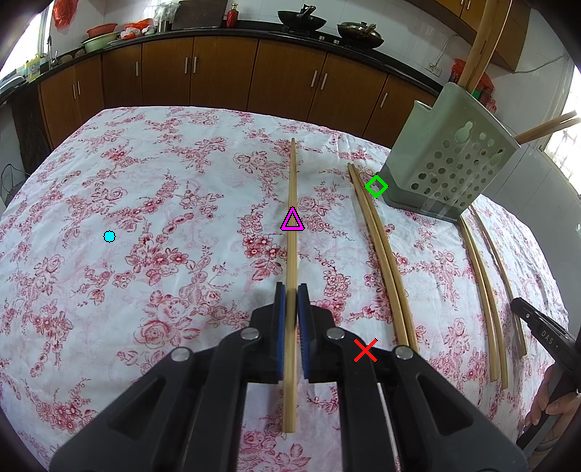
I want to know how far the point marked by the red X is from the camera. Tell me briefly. Looks like 2.5 in.
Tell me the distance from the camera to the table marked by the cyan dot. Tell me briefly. Depth: 4.6 in.
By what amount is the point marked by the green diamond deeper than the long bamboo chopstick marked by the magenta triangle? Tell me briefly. 2.6 in, approximately.
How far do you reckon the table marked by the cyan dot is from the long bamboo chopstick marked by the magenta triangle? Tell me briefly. Somewhere around 5.3 in.
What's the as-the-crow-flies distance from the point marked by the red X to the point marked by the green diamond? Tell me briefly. About 7.8 in.
